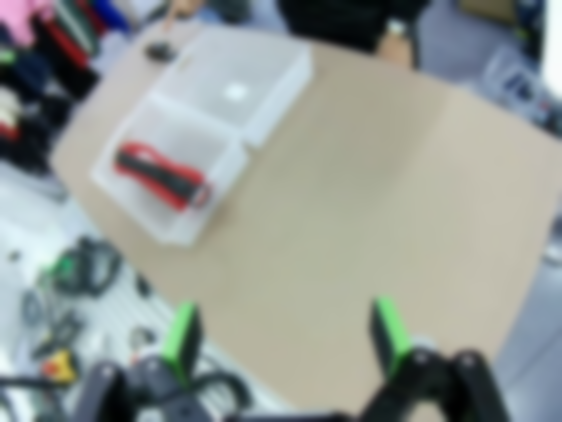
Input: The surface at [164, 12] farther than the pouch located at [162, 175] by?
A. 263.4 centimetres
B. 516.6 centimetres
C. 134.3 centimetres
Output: C
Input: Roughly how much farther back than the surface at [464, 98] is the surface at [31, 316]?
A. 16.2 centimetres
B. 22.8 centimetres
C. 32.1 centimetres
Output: C
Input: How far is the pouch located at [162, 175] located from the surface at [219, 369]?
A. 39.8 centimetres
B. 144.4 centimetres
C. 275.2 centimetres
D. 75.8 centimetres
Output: A
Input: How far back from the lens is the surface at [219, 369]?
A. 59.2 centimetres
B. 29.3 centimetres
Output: A
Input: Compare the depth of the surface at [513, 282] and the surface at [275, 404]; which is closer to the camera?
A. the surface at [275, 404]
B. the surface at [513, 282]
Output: B
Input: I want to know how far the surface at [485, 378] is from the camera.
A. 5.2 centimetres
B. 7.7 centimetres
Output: B
